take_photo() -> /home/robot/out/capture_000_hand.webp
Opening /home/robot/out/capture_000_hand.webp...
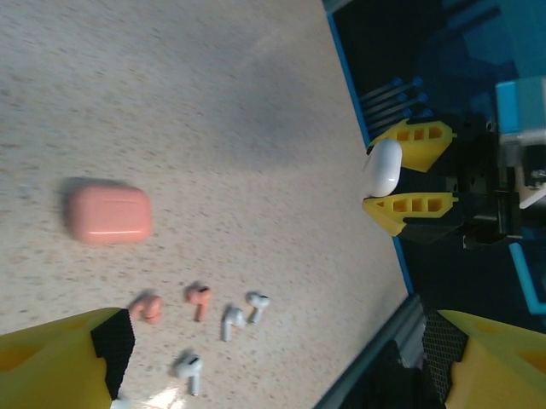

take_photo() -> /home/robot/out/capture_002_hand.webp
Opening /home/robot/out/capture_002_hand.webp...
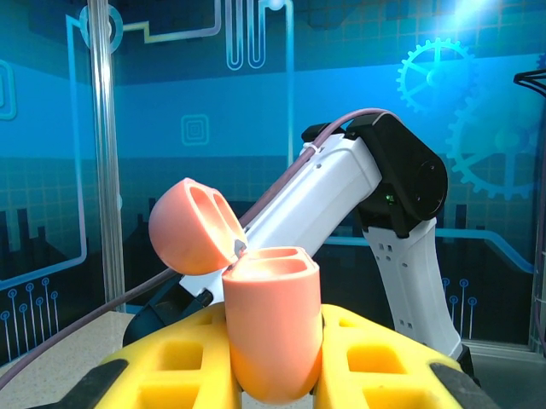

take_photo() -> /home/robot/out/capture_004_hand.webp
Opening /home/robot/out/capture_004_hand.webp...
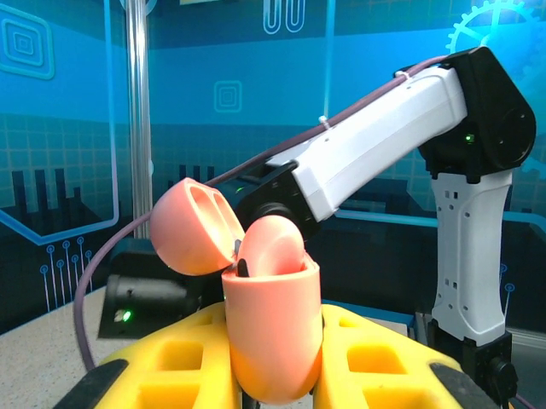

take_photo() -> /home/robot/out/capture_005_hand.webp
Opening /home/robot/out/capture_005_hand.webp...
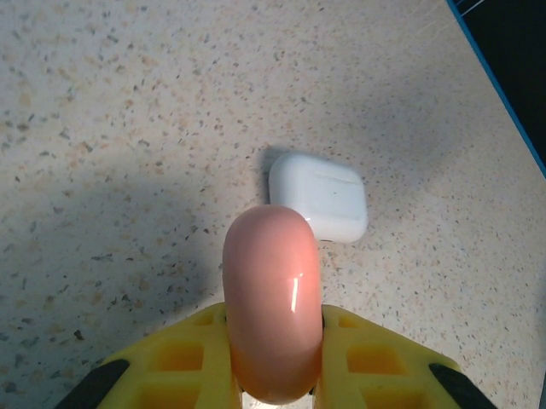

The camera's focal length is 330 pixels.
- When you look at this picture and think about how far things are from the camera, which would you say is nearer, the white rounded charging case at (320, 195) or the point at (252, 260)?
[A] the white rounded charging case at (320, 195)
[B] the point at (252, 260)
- B
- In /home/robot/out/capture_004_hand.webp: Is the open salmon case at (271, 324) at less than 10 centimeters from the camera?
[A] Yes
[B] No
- A
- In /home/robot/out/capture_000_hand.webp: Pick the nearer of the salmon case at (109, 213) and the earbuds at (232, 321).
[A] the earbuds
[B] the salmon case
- B
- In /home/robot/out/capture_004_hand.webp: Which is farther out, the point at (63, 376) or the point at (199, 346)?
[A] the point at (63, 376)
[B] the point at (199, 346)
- A
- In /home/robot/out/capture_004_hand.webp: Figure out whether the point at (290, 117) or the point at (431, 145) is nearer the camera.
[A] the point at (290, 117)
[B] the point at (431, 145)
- B
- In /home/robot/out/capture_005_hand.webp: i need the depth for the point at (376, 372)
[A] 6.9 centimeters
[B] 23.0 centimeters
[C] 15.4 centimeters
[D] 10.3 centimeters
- A
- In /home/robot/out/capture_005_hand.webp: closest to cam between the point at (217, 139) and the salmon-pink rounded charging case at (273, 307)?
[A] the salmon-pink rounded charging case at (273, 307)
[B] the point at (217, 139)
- A
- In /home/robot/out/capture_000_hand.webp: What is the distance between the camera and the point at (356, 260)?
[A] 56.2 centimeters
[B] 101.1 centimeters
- A
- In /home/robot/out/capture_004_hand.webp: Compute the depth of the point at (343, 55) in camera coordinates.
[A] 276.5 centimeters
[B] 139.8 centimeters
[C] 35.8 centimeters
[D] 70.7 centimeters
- D
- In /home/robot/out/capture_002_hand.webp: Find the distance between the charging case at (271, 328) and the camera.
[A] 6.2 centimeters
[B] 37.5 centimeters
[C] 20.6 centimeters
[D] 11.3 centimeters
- A
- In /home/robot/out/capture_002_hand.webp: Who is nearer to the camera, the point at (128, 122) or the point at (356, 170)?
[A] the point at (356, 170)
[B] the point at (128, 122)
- A
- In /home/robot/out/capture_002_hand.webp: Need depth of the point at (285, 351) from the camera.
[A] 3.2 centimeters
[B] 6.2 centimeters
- B
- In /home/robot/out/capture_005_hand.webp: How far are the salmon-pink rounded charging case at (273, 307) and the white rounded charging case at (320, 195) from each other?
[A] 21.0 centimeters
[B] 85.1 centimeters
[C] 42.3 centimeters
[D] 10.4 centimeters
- D
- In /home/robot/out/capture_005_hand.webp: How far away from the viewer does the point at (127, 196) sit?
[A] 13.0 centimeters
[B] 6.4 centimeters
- A
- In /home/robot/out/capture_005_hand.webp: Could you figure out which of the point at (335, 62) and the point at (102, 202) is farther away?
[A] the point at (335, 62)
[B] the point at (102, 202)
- A
